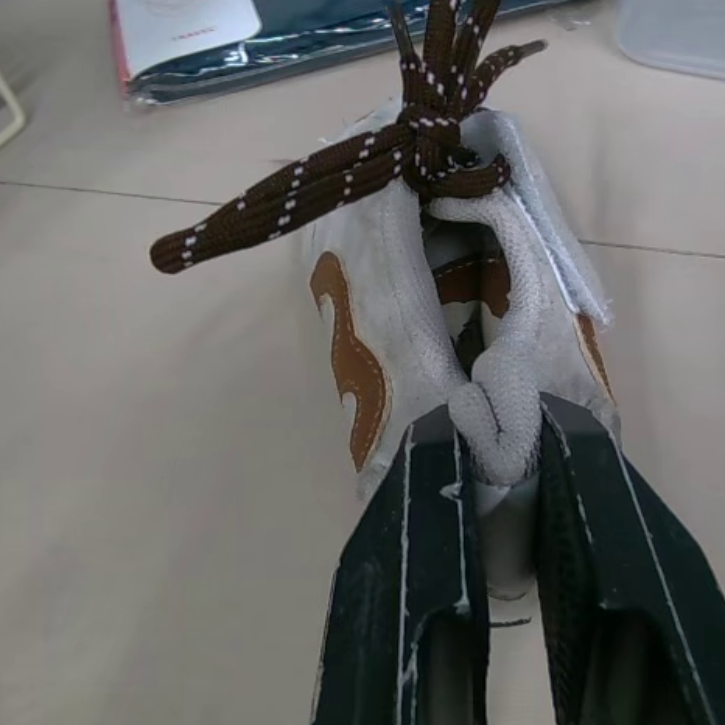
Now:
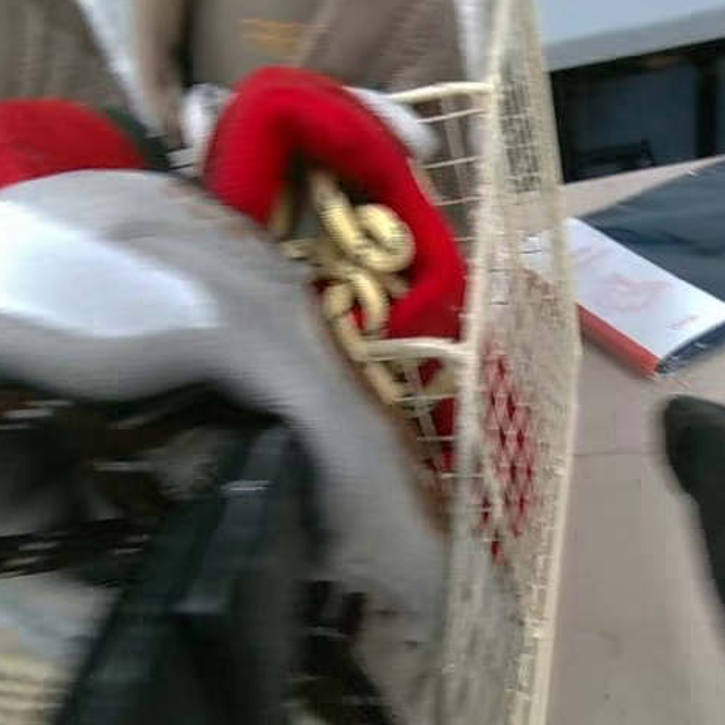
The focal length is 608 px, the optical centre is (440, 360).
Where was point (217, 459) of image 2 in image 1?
on the gripper
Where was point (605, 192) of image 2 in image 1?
out of view
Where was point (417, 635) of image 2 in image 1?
out of view
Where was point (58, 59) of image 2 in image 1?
out of view
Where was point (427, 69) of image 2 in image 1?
out of view
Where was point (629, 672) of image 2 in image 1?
out of view
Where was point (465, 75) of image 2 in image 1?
out of view
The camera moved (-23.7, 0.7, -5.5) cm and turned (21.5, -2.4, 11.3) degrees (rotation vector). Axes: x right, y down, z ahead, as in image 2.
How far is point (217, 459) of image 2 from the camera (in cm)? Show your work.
Same point in image 1: it moves with the camera, so can't triangulate
Estimated depth ≈ 8.0 cm
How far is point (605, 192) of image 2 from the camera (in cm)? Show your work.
Same point in image 1: out of view, so can't triangulate
Estimated depth ≈ 50.4 cm
